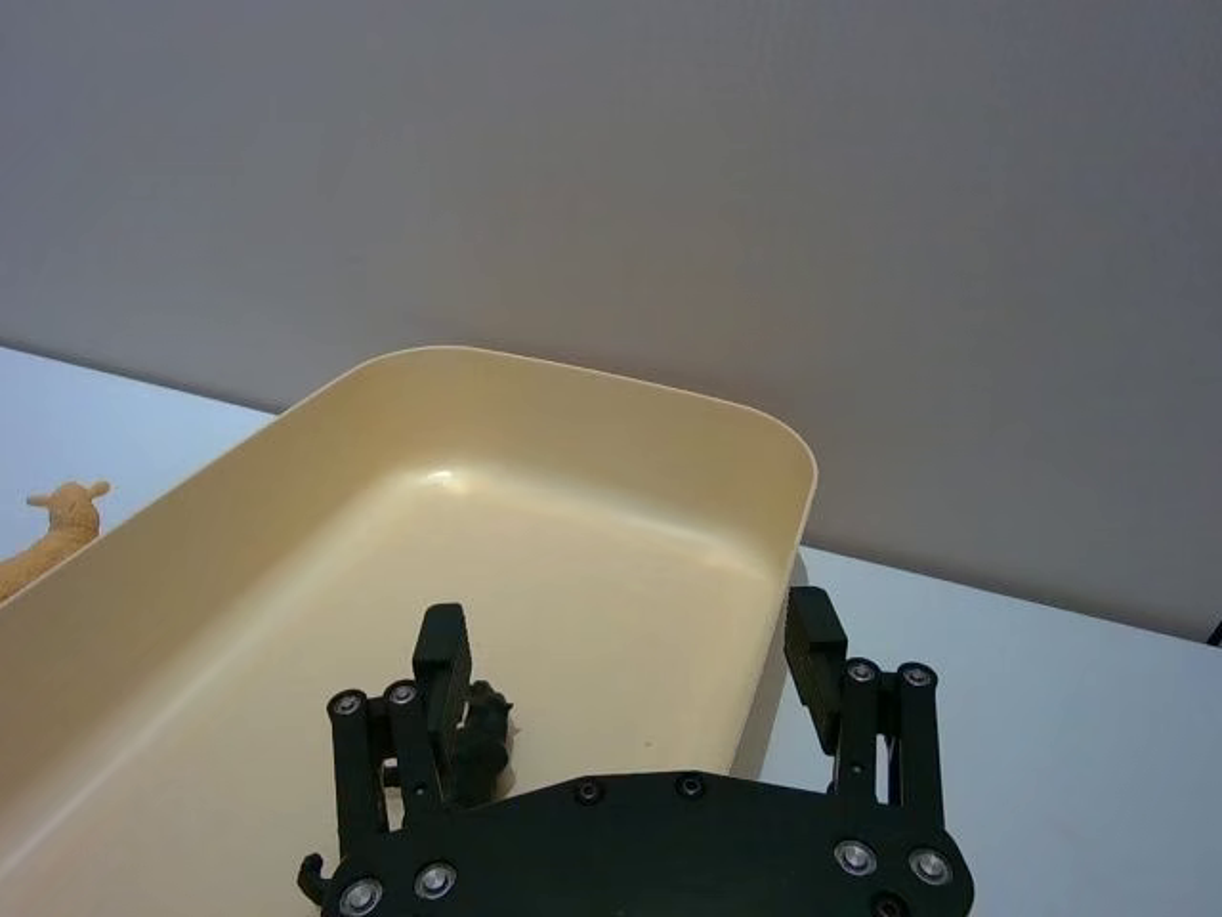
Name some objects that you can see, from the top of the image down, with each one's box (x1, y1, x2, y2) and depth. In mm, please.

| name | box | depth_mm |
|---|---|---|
| beige plastic bin | [0, 348, 815, 917] | 393 |
| tan toy animal | [0, 481, 111, 602] | 338 |

